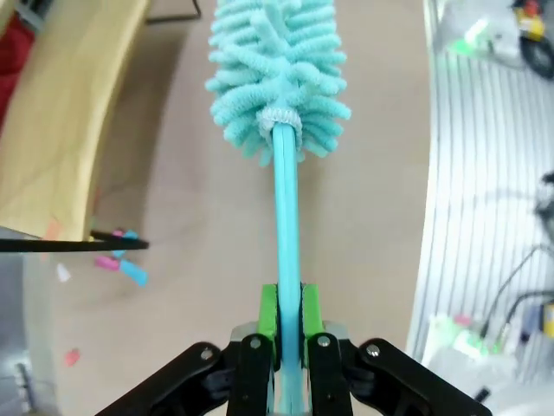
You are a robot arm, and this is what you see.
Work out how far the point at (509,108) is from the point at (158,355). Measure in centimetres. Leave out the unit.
86.4
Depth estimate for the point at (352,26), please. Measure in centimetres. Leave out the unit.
45.2
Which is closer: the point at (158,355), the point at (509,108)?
point at (158,355)
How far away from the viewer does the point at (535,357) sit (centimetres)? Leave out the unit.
50.8
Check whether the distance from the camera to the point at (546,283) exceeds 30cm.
yep
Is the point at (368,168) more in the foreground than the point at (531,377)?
yep
